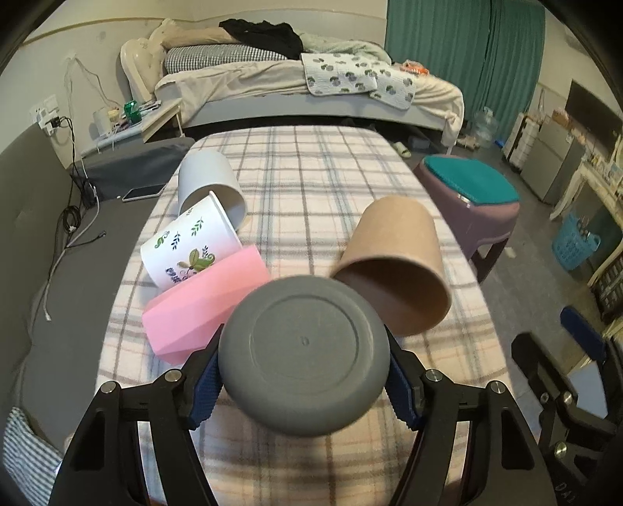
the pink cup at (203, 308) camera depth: 14 cm.
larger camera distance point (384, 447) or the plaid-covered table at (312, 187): The plaid-covered table at (312, 187).
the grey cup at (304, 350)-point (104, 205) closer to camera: The grey cup at (304, 350).
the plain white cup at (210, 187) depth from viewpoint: 20 cm.
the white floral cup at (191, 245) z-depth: 17 cm.
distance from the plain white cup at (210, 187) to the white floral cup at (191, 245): 6 cm.
